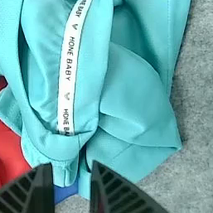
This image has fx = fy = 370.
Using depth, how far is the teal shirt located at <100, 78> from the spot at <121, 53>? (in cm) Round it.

About 3 cm, straight-line.

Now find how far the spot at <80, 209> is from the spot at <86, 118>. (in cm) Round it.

About 10 cm apart.

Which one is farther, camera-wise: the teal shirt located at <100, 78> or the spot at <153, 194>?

The spot at <153, 194> is further away.

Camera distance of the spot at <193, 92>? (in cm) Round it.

I'd estimate 30 cm.

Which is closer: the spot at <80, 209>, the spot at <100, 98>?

the spot at <100, 98>

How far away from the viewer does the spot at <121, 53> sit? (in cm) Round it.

Estimated at 25 cm.

